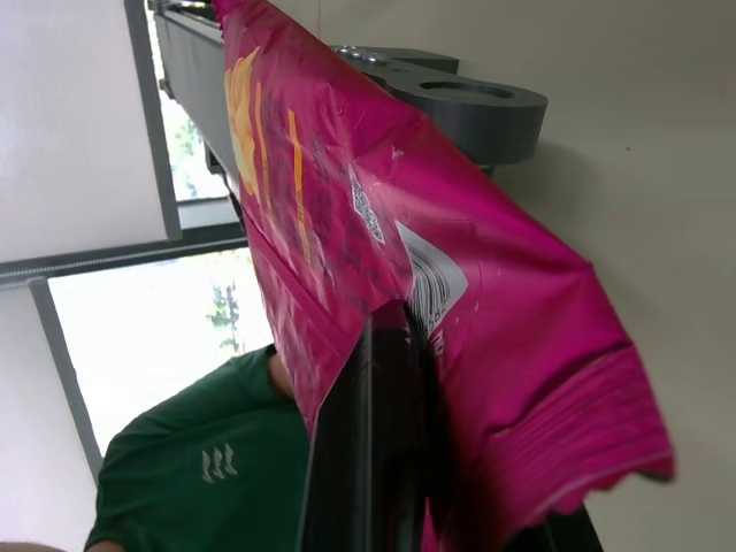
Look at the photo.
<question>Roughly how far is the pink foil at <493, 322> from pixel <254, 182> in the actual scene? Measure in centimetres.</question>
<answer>The segment joining the pink foil at <493, 322> and pixel <254, 182> has a length of 12.8 centimetres.</answer>
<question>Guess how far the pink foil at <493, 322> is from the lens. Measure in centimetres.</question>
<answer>Relative to the camera, the pink foil at <493, 322> sits at a depth of 6.3 centimetres.</answer>
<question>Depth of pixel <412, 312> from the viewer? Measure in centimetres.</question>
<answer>The range from the camera to pixel <412, 312> is 8.0 centimetres.</answer>
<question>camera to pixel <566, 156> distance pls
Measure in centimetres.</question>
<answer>The camera's distance to pixel <566, 156> comes out to 13.6 centimetres.</answer>
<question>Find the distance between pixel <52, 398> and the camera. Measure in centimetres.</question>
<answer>From the viewpoint of this photo, pixel <52, 398> is 98.8 centimetres away.</answer>
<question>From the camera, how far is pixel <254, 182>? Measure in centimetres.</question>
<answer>The picture puts pixel <254, 182> at a depth of 16.9 centimetres.</answer>
